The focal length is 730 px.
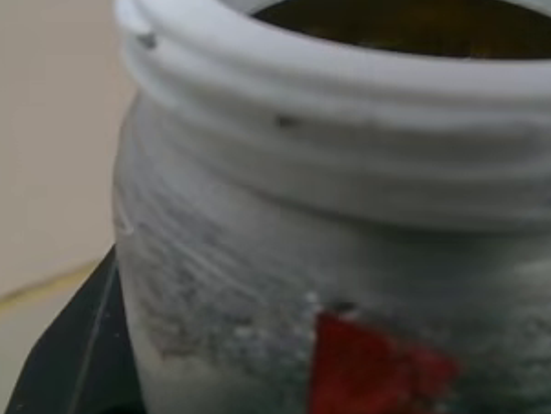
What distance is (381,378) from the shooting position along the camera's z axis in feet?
0.196

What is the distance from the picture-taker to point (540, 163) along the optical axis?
6.0 cm

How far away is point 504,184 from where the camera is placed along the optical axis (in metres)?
0.060

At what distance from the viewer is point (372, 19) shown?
0.220 ft

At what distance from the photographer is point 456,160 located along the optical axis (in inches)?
2.35

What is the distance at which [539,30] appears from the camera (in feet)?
0.210

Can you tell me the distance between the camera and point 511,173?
6.0 centimetres

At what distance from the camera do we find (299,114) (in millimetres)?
59

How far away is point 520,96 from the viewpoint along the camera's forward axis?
0.059m
